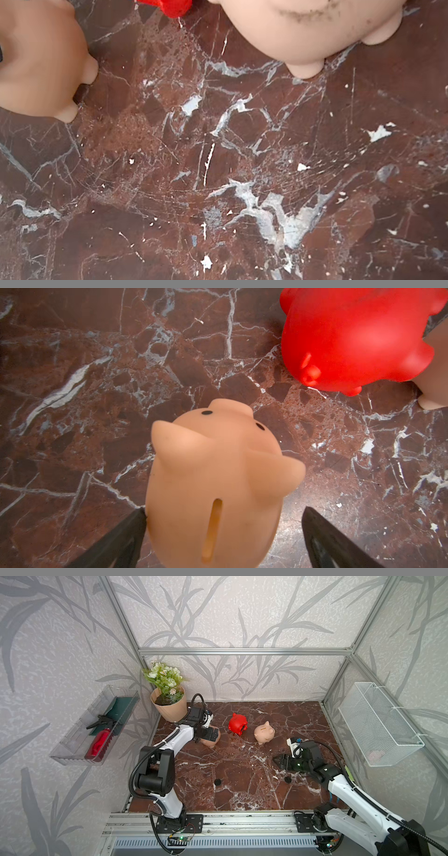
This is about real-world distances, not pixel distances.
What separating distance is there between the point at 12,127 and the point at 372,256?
0.491 metres

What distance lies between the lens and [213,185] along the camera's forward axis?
264 mm

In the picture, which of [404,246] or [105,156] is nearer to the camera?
[404,246]

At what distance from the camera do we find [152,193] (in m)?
0.300

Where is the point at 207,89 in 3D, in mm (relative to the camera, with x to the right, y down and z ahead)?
(-13, -36, 298)

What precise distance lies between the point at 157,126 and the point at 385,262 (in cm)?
21.9

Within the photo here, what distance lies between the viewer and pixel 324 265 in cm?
19.5

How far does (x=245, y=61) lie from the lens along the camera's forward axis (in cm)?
28.2

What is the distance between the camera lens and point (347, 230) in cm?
19.4

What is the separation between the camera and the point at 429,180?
0.582 feet

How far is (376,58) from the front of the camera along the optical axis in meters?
0.218

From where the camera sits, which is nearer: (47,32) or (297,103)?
(297,103)

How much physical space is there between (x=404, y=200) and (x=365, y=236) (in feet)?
0.092

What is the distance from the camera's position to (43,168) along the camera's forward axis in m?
0.421

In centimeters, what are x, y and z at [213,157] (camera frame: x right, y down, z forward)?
(-0.7, 1.4, 27.2)

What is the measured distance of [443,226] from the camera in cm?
16.6

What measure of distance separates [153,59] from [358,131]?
215 millimetres

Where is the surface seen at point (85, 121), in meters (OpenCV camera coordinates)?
(-0.148, -0.015, 0.394)

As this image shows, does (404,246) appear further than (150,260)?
No

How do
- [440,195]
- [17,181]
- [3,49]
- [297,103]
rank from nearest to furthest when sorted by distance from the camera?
[440,195], [297,103], [3,49], [17,181]

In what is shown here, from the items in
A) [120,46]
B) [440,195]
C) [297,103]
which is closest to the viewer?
[440,195]

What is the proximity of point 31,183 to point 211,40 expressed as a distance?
0.281m

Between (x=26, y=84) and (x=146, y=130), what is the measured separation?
0.130m
